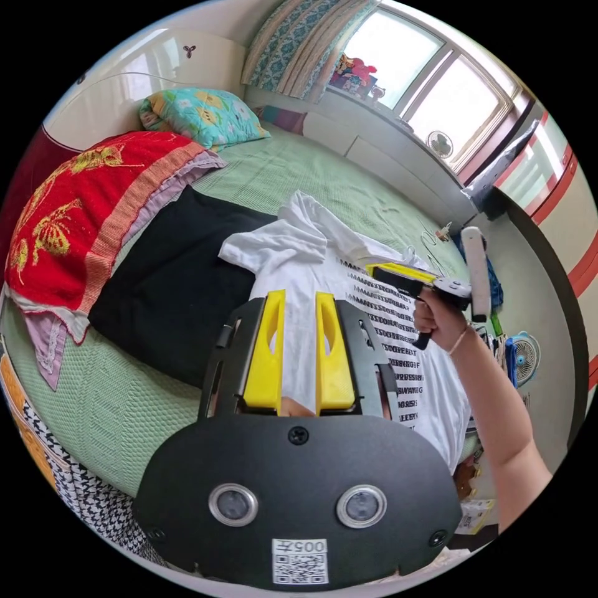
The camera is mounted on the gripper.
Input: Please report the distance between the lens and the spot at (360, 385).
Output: It's about 6.7 cm away.
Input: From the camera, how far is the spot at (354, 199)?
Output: Depth: 53.5 cm.
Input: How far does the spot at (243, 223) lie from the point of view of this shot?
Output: I'd say 28.1 cm.
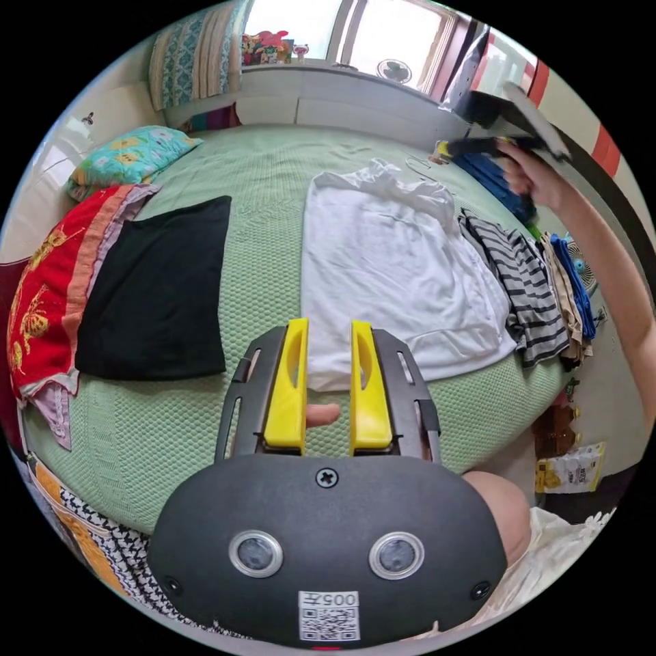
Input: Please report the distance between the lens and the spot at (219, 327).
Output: It's about 18.1 cm away.
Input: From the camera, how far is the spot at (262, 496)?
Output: Depth: 4.0 cm.
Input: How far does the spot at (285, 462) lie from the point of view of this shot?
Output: I'd say 4.9 cm.
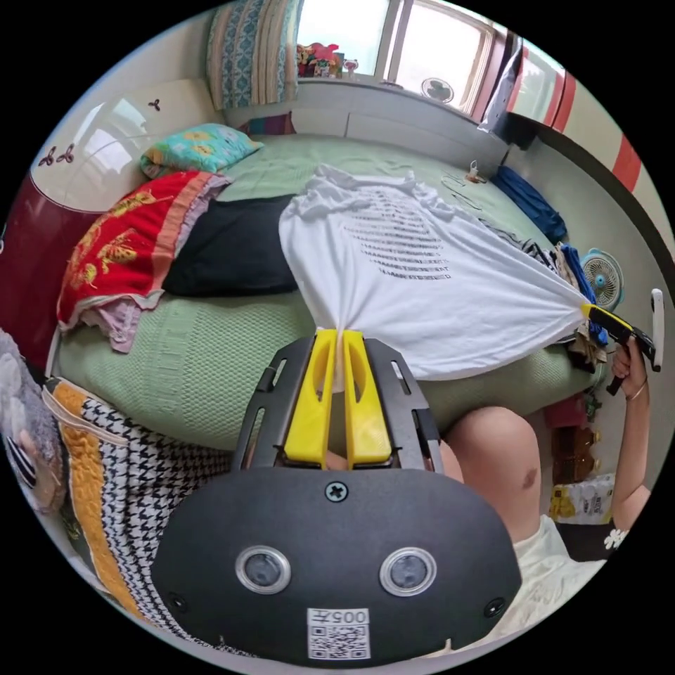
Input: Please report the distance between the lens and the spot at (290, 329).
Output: It's about 27.5 cm away.
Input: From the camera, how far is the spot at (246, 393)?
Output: Depth: 23.6 cm.
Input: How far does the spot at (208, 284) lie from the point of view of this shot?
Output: I'd say 27.2 cm.
